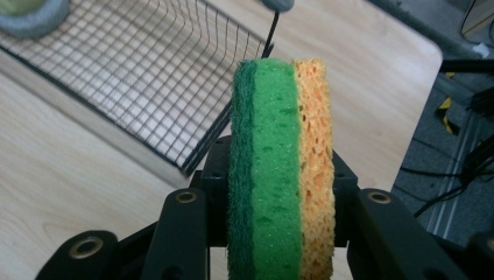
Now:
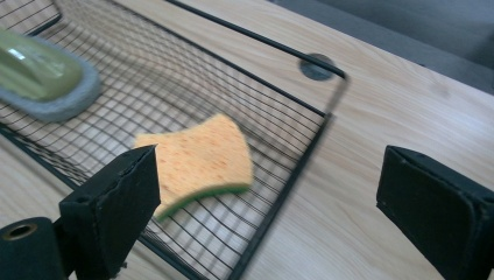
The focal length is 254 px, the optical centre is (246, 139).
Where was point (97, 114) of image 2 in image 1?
[69, 33]
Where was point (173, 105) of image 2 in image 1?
[141, 28]
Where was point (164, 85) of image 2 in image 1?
[132, 9]
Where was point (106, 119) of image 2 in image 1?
[79, 38]
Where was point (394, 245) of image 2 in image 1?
hidden
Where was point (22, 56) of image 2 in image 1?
out of view
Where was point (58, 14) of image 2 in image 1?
out of view
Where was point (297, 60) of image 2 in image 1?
out of view
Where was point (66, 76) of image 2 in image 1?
out of view
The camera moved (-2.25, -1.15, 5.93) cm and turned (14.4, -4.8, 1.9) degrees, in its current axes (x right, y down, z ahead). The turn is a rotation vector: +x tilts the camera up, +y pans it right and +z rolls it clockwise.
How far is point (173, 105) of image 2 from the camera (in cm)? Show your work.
Match in image 1: (141, 28)
Lens distortion: small
Without the rotation = (141, 28) rotated by (-14.4, 4.8, -1.9) degrees = (169, 103)
Shift in x = 169 − 173 = -4 px, too small to triangulate
Depth ≈ 27.9 cm
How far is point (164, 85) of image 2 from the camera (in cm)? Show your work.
Match in image 1: (132, 9)
Lens distortion: small
Without the rotation = (132, 9) rotated by (-14.4, 4.8, -1.9) degrees = (162, 87)
Shift in x = 162 − 164 = -2 px, too small to triangulate
Depth ≈ 29.1 cm
